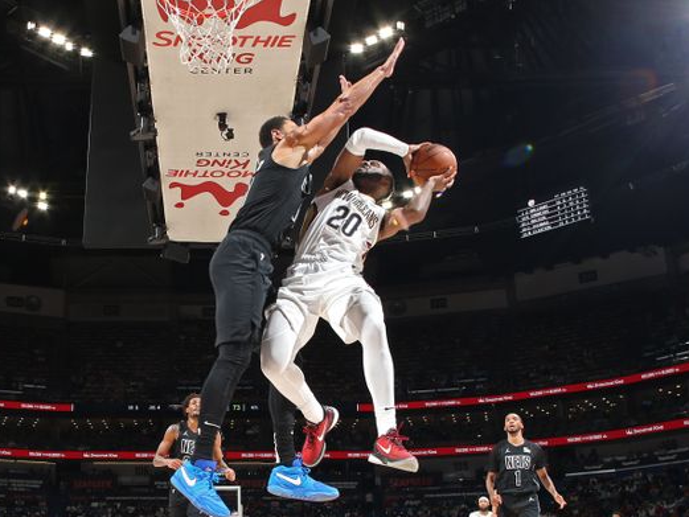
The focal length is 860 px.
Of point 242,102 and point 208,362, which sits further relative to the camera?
point 208,362

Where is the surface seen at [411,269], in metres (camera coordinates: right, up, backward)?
(2.69, -0.43, -34.80)

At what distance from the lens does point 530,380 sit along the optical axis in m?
31.0

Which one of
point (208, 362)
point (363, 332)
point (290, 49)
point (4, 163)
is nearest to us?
point (363, 332)

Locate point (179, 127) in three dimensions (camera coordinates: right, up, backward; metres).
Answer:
(-1.55, 1.23, -8.05)

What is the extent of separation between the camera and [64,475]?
30.9m

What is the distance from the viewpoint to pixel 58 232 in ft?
99.3

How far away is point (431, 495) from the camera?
30996mm

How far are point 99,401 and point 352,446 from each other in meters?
9.44

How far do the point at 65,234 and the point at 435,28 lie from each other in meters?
17.2

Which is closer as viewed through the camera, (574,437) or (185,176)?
(185,176)

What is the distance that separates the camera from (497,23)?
19325mm

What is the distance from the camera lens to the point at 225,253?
4241 mm

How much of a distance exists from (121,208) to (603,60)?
15406 mm

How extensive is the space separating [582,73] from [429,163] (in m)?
15.6

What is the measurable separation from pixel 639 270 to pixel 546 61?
43.5 ft

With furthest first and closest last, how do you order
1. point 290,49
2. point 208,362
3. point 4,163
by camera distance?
point 208,362 → point 4,163 → point 290,49

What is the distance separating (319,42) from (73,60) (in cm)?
1396

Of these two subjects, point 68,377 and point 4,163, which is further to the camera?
point 68,377

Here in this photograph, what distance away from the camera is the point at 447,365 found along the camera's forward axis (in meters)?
32.9

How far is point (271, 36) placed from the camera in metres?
7.30

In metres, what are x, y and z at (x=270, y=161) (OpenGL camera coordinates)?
(-0.39, 0.50, -4.52)

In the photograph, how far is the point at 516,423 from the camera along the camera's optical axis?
343 inches
